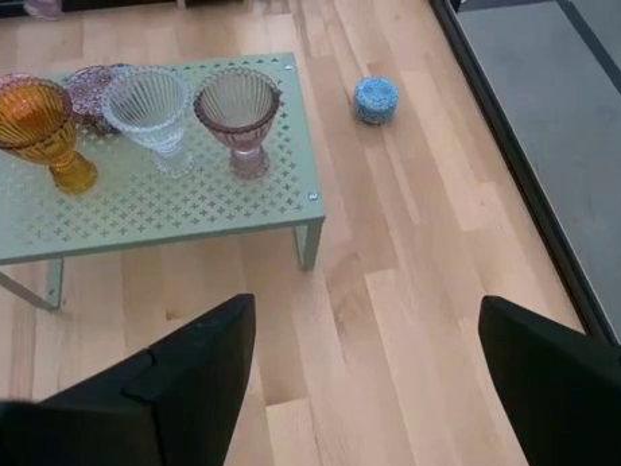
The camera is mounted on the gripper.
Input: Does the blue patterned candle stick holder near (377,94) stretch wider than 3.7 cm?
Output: yes
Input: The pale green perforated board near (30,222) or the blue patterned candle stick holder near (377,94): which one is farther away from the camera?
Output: the blue patterned candle stick holder
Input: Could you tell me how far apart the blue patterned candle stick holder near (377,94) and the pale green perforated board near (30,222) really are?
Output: 44.0 cm
